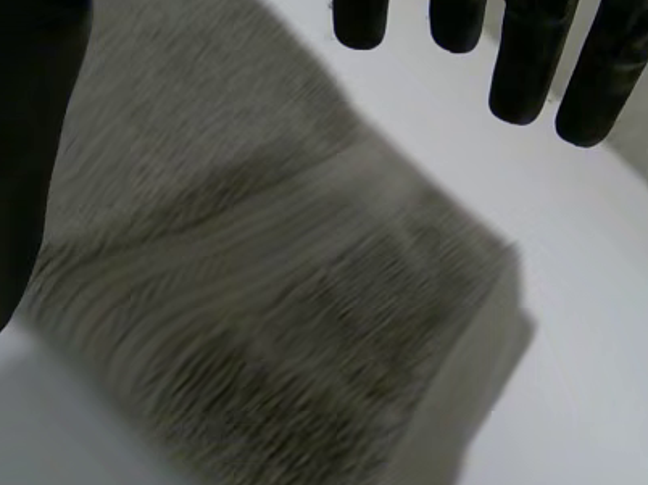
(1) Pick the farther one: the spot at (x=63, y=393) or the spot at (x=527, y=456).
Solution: The spot at (x=527, y=456) is the farther one.
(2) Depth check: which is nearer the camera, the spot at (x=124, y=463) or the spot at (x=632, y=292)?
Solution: The spot at (x=124, y=463) is closer.
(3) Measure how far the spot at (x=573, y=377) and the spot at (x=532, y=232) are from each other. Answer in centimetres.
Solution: I get 9.9 centimeters.
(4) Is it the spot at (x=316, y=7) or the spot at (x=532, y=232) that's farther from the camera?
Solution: The spot at (x=316, y=7) lies farther out.
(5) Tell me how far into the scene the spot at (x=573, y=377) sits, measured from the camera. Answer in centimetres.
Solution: 27.8 centimeters.
